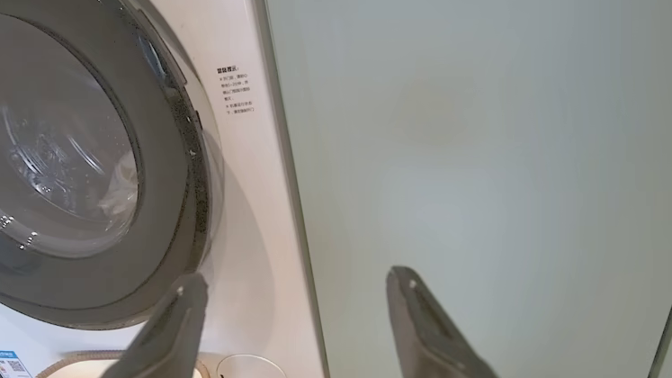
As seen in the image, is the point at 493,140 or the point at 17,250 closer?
the point at 493,140

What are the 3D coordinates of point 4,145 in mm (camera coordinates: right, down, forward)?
(-424, -57, 528)

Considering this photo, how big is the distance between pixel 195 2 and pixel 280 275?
31.3cm

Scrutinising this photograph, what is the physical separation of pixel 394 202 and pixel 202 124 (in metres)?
0.223

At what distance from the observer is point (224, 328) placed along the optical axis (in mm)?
584

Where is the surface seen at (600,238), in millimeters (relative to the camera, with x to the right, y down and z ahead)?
(282, 53, 489)

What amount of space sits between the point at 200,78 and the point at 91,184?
21.7cm

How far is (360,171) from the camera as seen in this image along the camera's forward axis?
47.1cm

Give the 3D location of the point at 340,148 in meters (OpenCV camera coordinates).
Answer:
(0.003, -0.041, 0.461)

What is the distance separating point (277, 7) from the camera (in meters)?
0.408

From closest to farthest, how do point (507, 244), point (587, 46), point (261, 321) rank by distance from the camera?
point (587, 46), point (507, 244), point (261, 321)

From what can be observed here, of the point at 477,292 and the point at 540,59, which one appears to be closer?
the point at 540,59

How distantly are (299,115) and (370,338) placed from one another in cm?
30.8

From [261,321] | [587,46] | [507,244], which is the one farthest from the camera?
[261,321]

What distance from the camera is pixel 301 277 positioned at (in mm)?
534

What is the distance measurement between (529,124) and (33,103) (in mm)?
543

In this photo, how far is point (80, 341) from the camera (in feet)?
2.070

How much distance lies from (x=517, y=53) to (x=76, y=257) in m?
0.559

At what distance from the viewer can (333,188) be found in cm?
48.2

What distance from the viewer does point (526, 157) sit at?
45.5 centimetres

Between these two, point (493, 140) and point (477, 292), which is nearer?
point (493, 140)

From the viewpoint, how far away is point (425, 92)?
0.434m

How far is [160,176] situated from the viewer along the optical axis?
454mm
